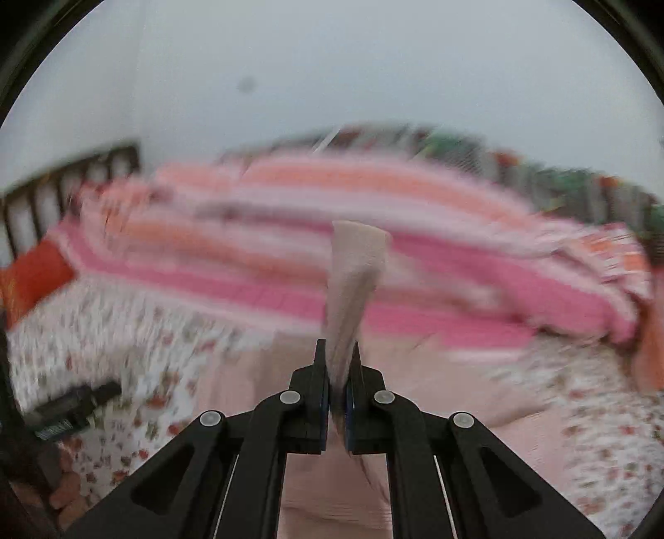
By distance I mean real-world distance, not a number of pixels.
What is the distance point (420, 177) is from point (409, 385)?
27.6cm

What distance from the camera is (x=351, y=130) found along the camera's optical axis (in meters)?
0.425

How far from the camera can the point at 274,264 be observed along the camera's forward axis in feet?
1.228

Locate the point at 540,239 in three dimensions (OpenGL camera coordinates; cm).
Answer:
(29.5, 6.2, -28.0)

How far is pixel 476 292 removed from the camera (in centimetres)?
30.5

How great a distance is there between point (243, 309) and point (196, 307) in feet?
0.279

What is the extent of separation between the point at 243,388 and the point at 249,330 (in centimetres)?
9.5

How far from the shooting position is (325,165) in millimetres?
354

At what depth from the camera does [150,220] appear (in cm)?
41.7

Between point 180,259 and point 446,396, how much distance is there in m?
0.520

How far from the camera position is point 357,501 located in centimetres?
15.8

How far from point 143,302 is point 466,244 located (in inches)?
20.48

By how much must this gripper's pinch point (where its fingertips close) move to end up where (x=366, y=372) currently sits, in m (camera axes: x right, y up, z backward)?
(0.010, 0.003, 0.040)

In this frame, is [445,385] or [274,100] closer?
[445,385]

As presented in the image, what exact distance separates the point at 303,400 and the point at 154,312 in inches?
15.72

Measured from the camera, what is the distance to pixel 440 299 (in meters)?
0.334

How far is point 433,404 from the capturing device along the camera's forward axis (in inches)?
9.72

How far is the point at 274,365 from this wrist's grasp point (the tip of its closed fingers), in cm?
18.2

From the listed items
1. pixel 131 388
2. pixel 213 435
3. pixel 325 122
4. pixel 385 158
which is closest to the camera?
pixel 213 435

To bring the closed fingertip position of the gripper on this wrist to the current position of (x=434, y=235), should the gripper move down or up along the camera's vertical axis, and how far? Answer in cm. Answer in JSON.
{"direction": "up", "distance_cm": 9.5}

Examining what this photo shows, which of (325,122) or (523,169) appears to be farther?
(325,122)

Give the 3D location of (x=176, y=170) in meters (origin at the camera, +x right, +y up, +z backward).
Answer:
(-0.339, 0.237, -0.425)

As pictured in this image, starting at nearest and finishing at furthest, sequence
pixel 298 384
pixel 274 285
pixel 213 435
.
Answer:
pixel 213 435 → pixel 298 384 → pixel 274 285

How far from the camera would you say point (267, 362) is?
0.941ft

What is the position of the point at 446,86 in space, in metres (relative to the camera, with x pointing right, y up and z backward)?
(0.225, 0.405, -0.375)

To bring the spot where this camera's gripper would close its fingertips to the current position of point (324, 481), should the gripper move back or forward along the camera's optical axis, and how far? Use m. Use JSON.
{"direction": "forward", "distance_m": 0.046}
